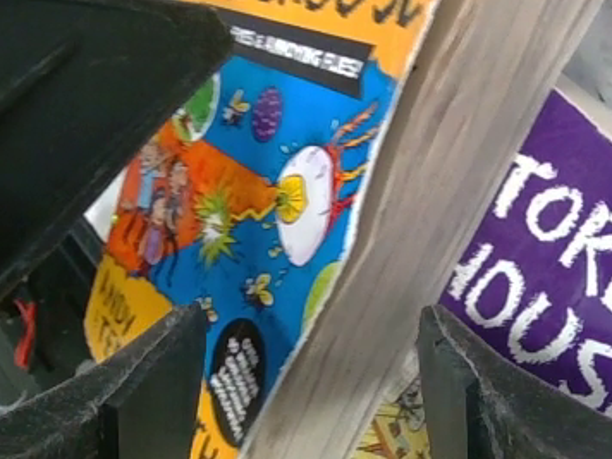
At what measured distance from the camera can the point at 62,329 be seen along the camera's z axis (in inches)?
12.24

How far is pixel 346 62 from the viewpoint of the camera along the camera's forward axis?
0.483ft

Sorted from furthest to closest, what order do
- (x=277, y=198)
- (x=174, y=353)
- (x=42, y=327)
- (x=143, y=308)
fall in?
(x=42, y=327) > (x=143, y=308) > (x=277, y=198) > (x=174, y=353)

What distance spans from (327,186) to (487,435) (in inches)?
3.02

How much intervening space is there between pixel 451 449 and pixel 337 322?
0.05 m

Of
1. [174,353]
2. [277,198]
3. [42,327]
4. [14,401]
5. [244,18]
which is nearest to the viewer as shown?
[174,353]

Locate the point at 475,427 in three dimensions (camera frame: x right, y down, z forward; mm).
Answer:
(21, 25, 84)

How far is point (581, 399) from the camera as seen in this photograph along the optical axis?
0.426ft

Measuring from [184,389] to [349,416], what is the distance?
0.05 metres

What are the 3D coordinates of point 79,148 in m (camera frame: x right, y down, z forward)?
(-0.045, -0.016, 0.136)

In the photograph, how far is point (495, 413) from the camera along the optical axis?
3.33 inches

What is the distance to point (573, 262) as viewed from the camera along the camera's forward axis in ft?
0.44

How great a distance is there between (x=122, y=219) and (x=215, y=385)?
0.09 meters

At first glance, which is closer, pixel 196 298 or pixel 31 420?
pixel 31 420

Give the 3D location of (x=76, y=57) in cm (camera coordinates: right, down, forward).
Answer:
(-4.6, -3.4, 13.6)

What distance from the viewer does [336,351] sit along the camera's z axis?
150mm

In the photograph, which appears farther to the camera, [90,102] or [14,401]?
[14,401]

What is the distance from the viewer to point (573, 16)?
133 millimetres

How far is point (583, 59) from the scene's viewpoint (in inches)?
6.72

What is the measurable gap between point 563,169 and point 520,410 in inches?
2.66

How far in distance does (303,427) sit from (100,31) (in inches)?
3.84

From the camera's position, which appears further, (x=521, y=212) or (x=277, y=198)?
(x=277, y=198)

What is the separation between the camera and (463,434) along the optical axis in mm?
89
